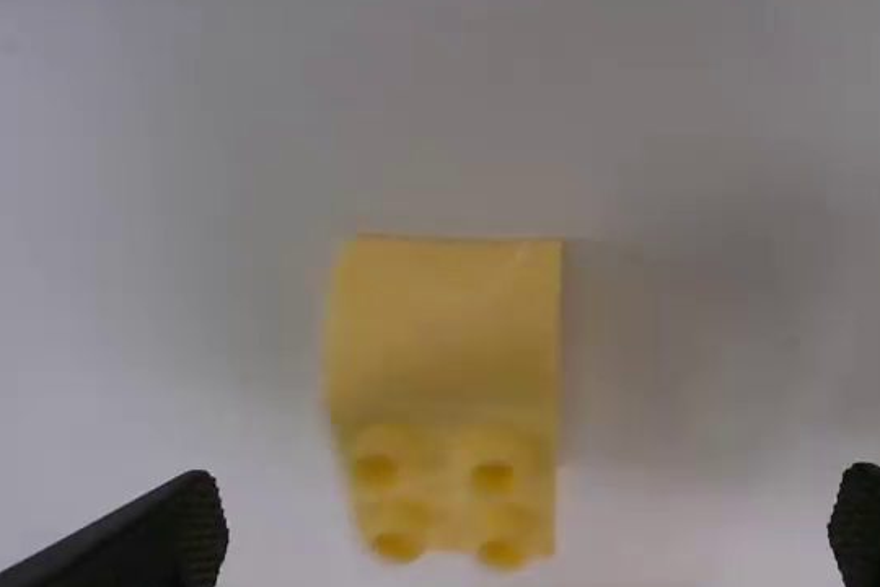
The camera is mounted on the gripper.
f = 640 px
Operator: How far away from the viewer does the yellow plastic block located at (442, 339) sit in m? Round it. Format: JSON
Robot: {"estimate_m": 0.09}
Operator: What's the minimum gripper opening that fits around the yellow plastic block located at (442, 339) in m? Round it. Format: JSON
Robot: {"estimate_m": 0.03}
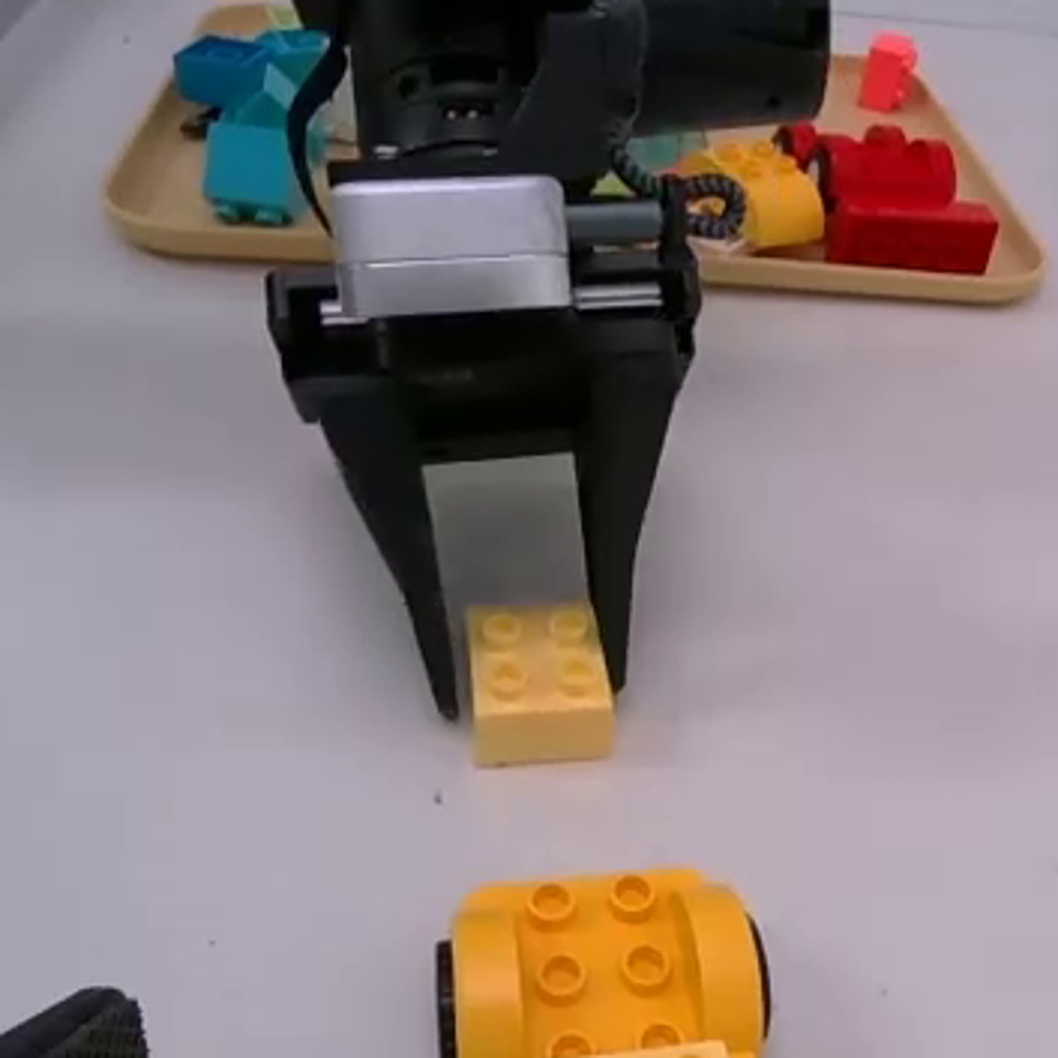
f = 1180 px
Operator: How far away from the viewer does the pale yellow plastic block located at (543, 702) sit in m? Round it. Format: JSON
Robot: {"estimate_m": 0.27}
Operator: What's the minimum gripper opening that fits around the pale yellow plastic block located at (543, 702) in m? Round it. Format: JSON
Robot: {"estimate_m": 0.03}
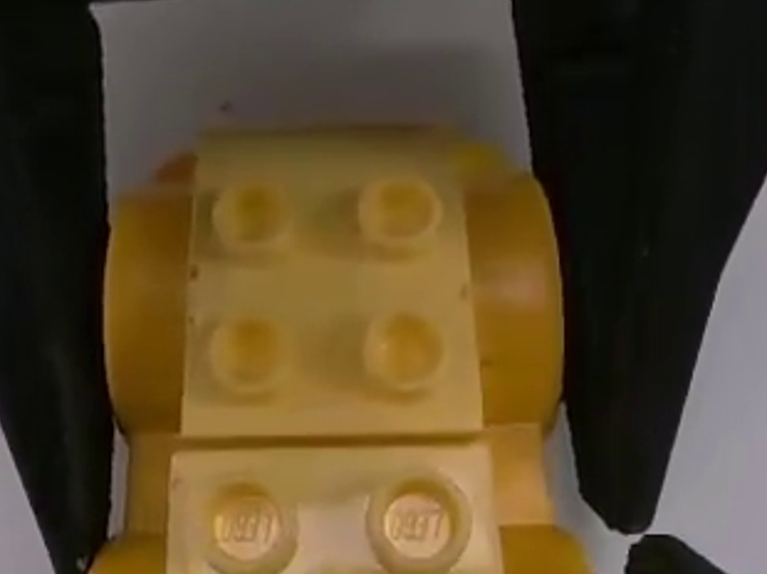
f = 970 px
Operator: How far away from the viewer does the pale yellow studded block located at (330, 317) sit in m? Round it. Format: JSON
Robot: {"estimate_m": 0.11}
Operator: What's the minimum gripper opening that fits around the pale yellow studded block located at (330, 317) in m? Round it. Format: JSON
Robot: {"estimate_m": 0.03}
